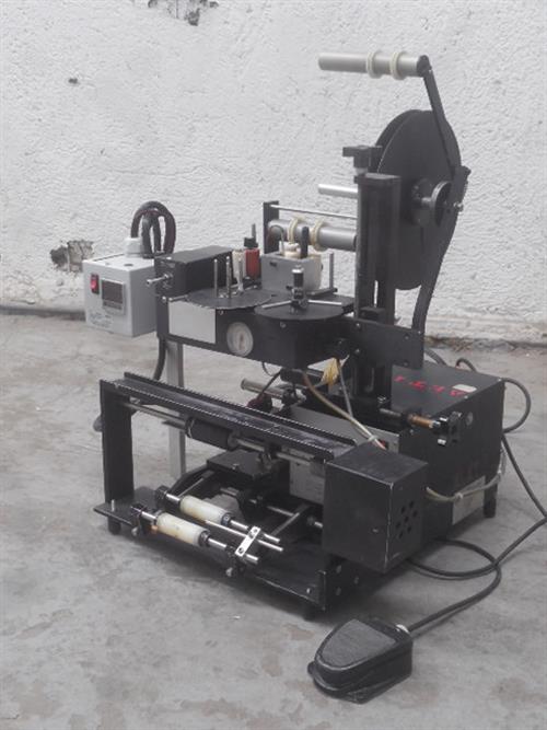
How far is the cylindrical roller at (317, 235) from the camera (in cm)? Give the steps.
Edges: (267, 228), (355, 242)
Real size ~ 14.2 cm
Apparent size = sqrt((355 - 267)**2 + (242 - 228)**2) = 89 px
Focal length ~ 1070 px
Distance from the camera = focal length * real size / apparent size = 1070 * 14.2 / 89 = 170.7 cm
